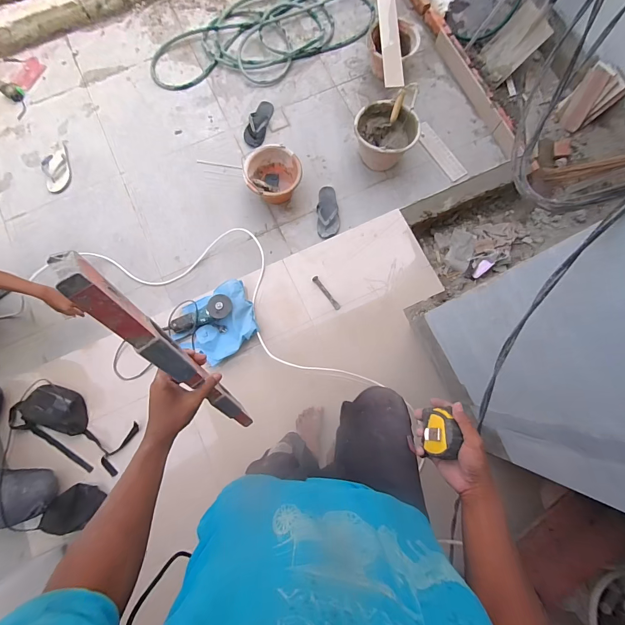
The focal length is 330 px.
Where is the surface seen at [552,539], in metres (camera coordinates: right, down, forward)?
(0.794, 0.751, 1.086)

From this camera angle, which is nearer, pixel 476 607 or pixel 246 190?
pixel 476 607

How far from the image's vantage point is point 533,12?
5.229 ft

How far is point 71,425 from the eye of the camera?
1.234 metres

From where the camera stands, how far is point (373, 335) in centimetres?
135.9

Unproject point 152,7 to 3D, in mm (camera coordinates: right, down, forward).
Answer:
(-880, -1682, 1799)

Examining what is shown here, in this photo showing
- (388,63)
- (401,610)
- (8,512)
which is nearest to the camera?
(401,610)

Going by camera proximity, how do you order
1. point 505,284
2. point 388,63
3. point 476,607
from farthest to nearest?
1. point 388,63
2. point 505,284
3. point 476,607

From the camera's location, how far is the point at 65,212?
5.057 feet

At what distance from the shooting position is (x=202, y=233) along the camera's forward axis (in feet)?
4.992

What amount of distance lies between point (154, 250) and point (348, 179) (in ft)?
3.204

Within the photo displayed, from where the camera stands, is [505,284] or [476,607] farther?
[505,284]

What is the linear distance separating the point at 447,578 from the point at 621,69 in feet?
7.302

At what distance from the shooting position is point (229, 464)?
123.5cm

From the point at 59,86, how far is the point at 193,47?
0.719 m

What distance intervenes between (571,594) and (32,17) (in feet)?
11.006

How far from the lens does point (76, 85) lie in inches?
65.87

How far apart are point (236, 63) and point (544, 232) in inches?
69.32

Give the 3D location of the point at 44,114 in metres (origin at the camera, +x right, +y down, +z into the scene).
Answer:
(-1.350, -0.994, 1.636)

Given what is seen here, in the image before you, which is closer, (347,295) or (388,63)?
(347,295)

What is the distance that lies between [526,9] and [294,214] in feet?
5.035

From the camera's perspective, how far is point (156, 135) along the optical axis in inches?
63.81

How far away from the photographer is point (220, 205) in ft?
5.015
